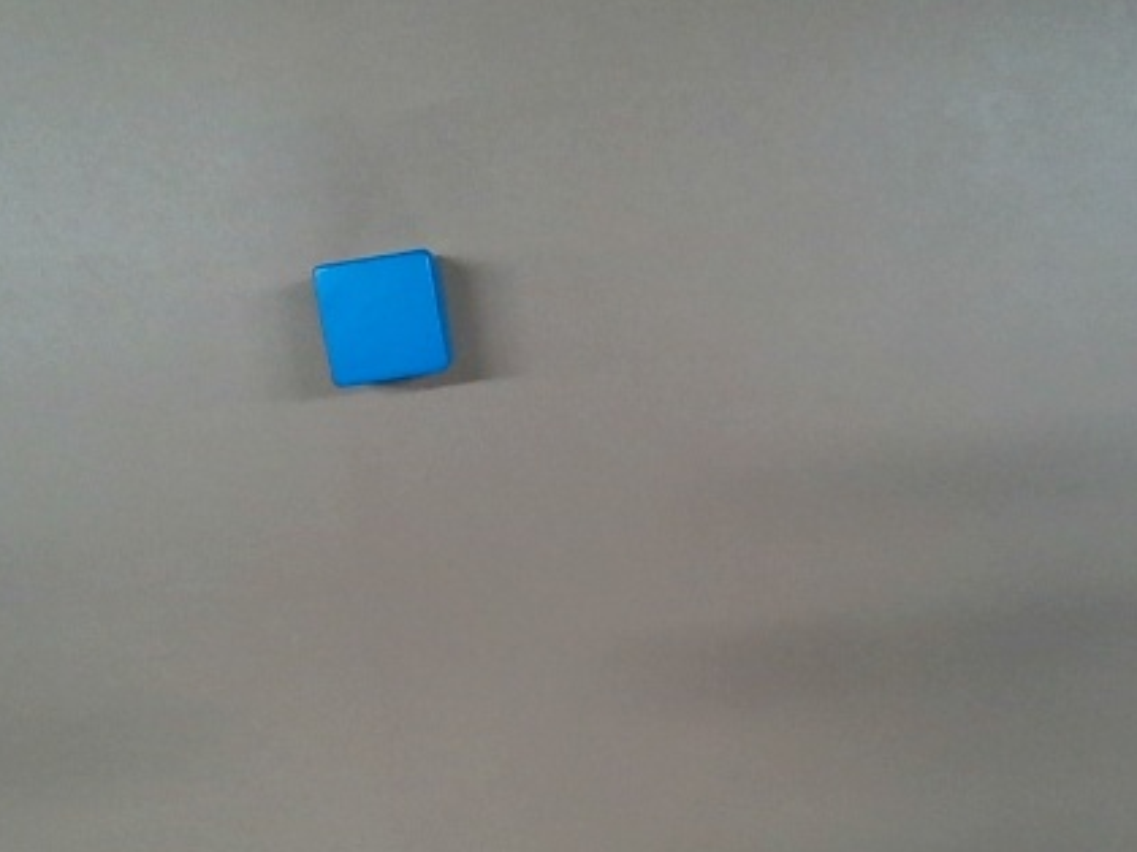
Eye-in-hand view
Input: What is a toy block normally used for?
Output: Stacking and building
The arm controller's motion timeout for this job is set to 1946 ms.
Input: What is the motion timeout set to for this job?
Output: 1946 ms
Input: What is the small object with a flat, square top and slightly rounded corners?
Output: A blue block
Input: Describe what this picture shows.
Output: A single blue square block sits on a plain grey surface with soft shadows around it.
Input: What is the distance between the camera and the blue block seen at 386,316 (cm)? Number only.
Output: 42.8
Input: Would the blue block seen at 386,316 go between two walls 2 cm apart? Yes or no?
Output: No
